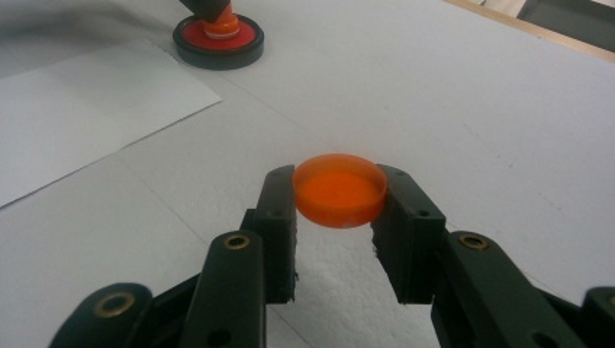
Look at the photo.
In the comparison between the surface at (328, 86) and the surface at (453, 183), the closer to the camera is the surface at (453, 183).
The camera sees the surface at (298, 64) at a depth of 0.248m.
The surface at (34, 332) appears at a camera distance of 0.114m.
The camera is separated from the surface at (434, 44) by 0.296m.
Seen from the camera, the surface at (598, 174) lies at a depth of 0.202m.
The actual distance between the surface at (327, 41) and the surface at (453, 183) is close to 0.169m.
